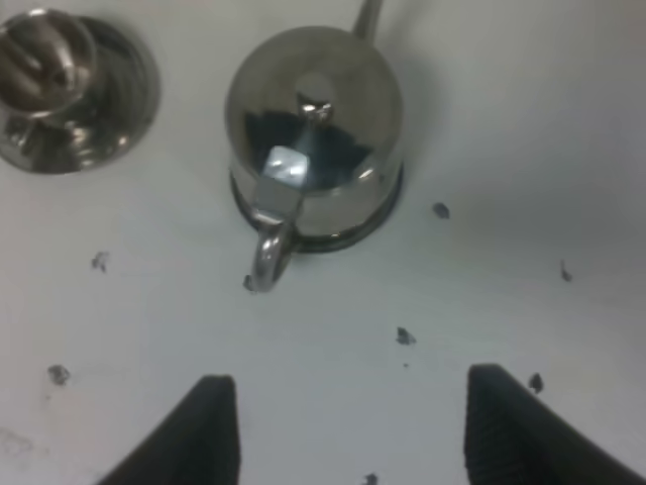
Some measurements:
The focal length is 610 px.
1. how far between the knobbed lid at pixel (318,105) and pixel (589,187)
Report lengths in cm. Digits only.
17.7
